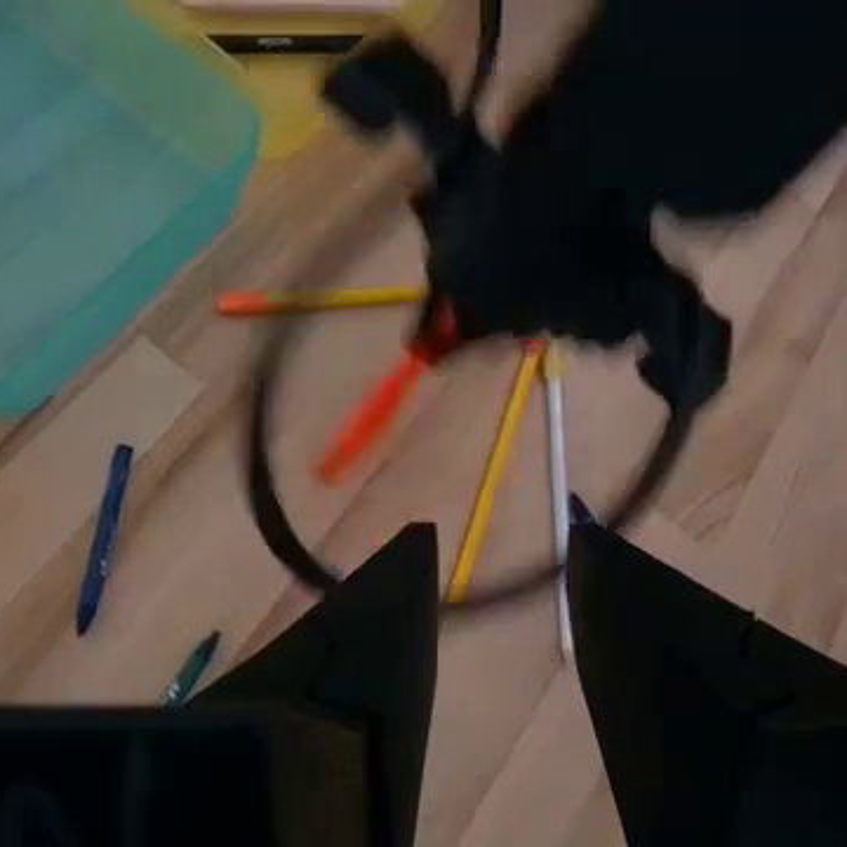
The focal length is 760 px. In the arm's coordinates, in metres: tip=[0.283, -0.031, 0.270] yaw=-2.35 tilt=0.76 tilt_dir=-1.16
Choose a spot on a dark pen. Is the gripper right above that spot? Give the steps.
Dark pen: pixel (99, 556)
Going straight down, the gripper lands at: (270, 659)
Gap right in the picture ≈ -0.081 m
Gap up in the picture ≈ 0.044 m
Picture right, in the arm's axes = (cos(yaw), sin(yaw)) = (cos(-2.35), sin(-2.35)) = (-0.703, -0.711)
Picture up, in the arm's axes = (-sin(yaw), cos(yaw)) = (0.711, -0.703)
Move = gap right × picture right + gap up × picture up = -0.081 × (-0.703, -0.711) + 0.044 × (0.711, -0.703) = (0.088, 0.027) m
Goal = tip + move = (0.283, -0.031) + (0.088, 0.027) = (0.371, -0.004) m
Distance to move = √(0.088² + 0.027²) = 0.092 m
Lined up (within 0.02 m)? 0.092 ≥ 0.02, so no
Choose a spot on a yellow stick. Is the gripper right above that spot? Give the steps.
Yellow stick: pixel (476, 530)
Going straight down, the gripper lands at: (270, 659)
Gap right in the picture ≈ 0.100 m
Gap up in the picture ≈ 0.067 m
Picture right, in the arm's axes = (cos(yaw), sin(yaw)) = (cos(-2.35), sin(-2.35)) = (-0.703, -0.711)
Picture up, in the arm's axes = (-sin(yaw), cos(yaw)) = (0.711, -0.703)
Move = gap right × picture right + gap up × picture up = 0.100 × (-0.703, -0.711) + 0.067 × (0.711, -0.703) = (-0.023, -0.118) m
Goal = tip + move = (0.283, -0.031) + (-0.023, -0.118) = (0.260, -0.149) m
Distance to move = √((-0.023)² + (-0.118)²) = 0.120 m
Lined up (within 0.02 m)? 0.120 ≥ 0.02, so no
